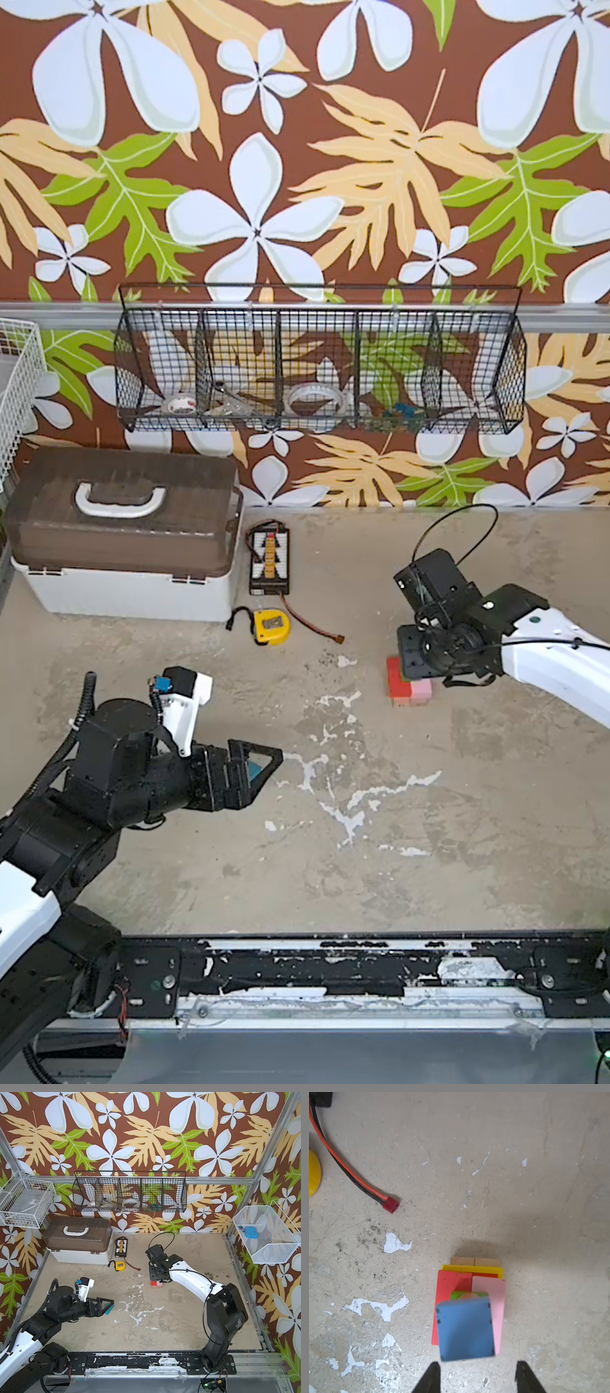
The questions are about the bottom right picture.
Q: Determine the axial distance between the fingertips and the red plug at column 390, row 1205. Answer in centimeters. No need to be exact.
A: About 15 centimeters, forward only.
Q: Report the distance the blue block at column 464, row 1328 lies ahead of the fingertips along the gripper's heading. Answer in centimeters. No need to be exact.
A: Estimated 2 centimeters.
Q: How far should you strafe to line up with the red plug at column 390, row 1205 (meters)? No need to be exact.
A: For the red plug at column 390, row 1205: 0.09 meters left.
